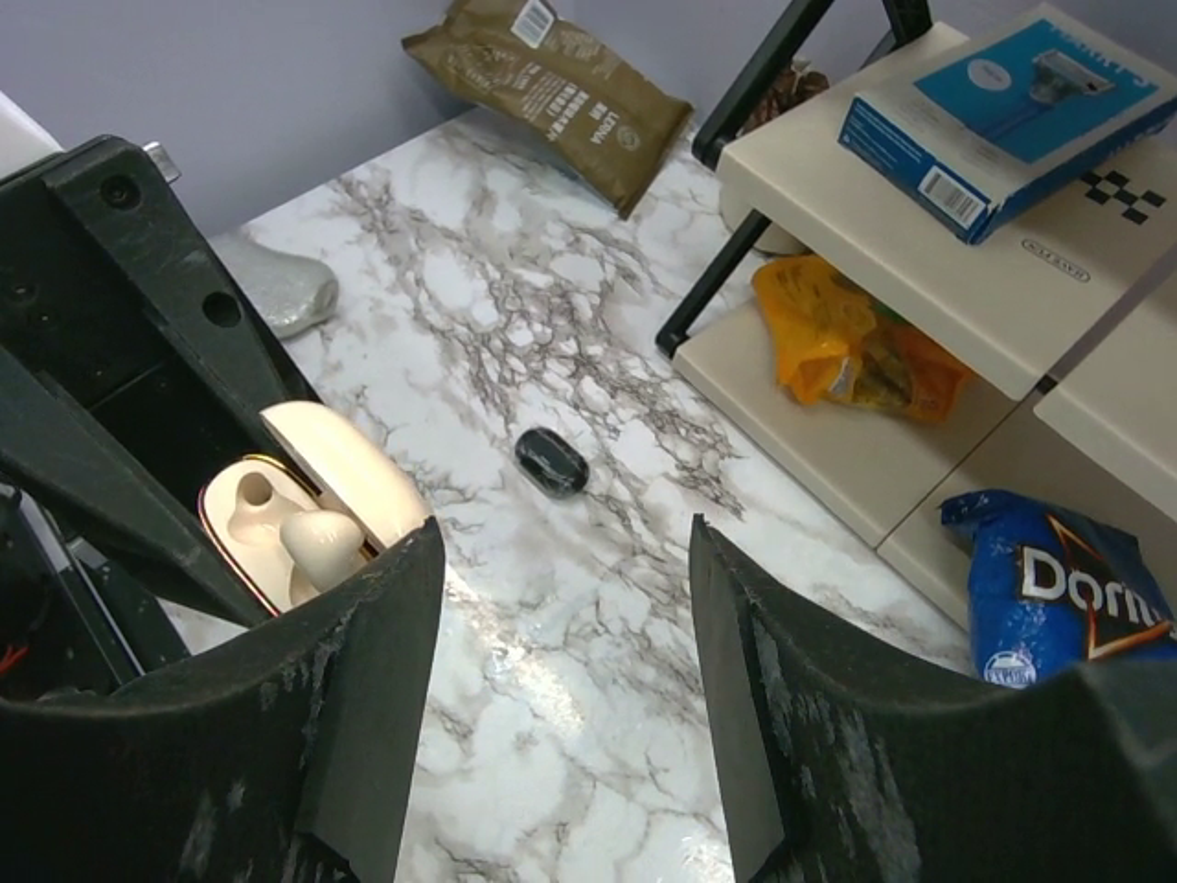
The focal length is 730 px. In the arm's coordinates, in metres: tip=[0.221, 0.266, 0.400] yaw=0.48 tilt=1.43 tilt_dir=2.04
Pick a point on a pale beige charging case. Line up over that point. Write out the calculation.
Pale beige charging case: pixel (297, 538)
Going straight down, the gripper lands at: (558, 784)
Error right in the image ≈ -0.054 m
Error up in the image ≈ 0.000 m
Image right, in the arm's axes = (cos(yaw), sin(yaw)) = (cos(0.48), sin(0.48)) = (0.887, 0.462)
Image up, in the arm's axes = (-sin(yaw), cos(yaw)) = (-0.462, 0.887)
Move = error right · image right + error up · image up = -0.054 · (0.887, 0.462) + 0.000 · (-0.462, 0.887) = (-0.048, -0.025) m
New position = tip + move = (0.221, 0.266) + (-0.048, -0.025) = (0.173, 0.241) m
Length of the move = √((-0.048)² + (-0.025)²) = 0.054 m
Lined up before the move (within 0.02 m)? 0.054 ≥ 0.02, so no
